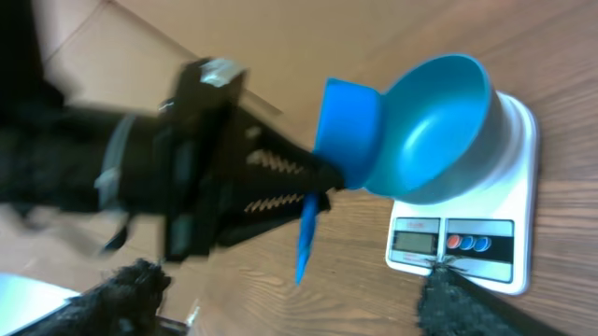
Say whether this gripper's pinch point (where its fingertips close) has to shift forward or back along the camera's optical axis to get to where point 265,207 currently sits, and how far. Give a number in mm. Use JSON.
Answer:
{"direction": "forward", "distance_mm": 81}

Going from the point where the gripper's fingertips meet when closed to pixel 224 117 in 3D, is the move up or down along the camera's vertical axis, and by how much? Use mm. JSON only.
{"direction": "up", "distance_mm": 60}

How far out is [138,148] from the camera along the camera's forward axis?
0.14m

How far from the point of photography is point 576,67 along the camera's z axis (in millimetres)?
306

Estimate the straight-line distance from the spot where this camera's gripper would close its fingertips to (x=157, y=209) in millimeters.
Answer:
89

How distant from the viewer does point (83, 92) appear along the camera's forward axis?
32.41 inches

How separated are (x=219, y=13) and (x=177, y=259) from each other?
74.3 cm

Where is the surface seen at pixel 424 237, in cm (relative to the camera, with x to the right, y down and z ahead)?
(14.5, 8.0, 34.1)

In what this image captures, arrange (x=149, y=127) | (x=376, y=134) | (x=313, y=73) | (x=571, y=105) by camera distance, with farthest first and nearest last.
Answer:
(x=313, y=73), (x=571, y=105), (x=376, y=134), (x=149, y=127)

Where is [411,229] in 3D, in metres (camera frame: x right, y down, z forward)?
(0.138, 0.075, 0.361)

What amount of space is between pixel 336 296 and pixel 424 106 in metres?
0.29

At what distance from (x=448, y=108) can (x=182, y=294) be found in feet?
2.95

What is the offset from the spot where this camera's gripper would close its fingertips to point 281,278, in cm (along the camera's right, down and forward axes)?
(-2.8, 18.4, 49.8)

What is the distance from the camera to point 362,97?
0.21 m

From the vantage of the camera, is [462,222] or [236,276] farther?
[236,276]

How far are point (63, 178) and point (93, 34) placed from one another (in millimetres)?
934

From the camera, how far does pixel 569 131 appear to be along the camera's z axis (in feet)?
0.93

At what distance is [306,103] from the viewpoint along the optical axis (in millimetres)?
949

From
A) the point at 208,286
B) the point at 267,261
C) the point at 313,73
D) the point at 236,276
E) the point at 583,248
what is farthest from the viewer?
the point at 208,286

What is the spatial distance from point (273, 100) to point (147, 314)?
0.97 m

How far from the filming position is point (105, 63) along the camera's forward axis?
854 millimetres

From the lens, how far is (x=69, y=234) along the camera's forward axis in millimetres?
793

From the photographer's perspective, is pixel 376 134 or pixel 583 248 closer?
pixel 376 134

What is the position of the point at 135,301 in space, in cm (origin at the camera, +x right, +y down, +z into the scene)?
(-4.2, 3.5, 7.8)

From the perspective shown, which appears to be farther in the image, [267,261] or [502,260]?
[267,261]

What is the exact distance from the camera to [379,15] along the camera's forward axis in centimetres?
61.1

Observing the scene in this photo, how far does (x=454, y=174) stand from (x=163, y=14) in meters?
0.87
